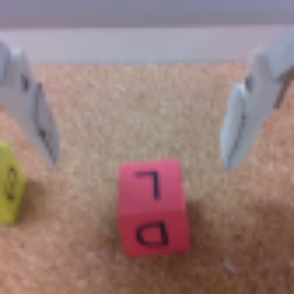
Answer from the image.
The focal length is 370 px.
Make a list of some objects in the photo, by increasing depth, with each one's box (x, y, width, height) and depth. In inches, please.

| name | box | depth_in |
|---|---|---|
| red letter block | [119, 158, 70, 98] | 7.1 |
| yellow letter block | [0, 144, 24, 80] | 8.6 |

